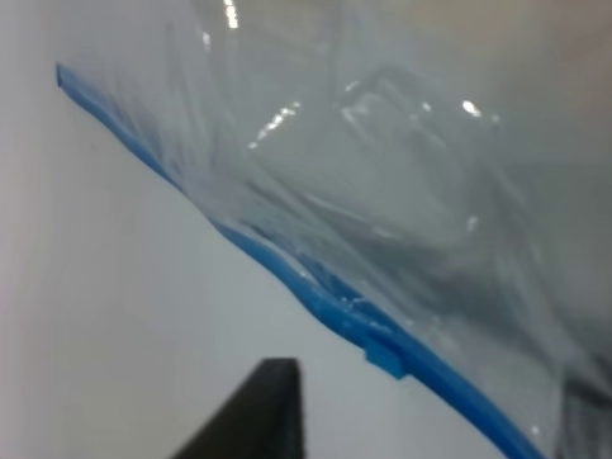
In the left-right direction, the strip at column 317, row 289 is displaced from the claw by 2.4 cm left.
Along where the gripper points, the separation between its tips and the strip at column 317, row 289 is 7.7 cm.
